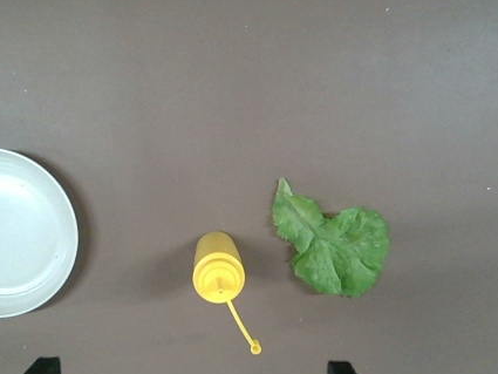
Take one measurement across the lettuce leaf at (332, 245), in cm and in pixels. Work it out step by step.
True size ≈ 14.2 cm
Edge pixels: (275, 226), (384, 264)
Apparent size = √((384 − 275)² + (264 − 226)²) = 115 px
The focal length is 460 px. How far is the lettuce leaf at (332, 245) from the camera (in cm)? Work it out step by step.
Depth = focal length × true size ÷ apparent size = 460 × 14.2 ÷ 115 = 56.8 cm
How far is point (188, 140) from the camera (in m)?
0.537
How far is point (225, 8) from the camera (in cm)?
52.3
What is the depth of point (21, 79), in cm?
52.3
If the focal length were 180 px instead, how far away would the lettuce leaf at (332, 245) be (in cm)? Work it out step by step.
Depth = focal length × true size ÷ apparent size = 180 × 14.2 ÷ 115 = 22.2 cm
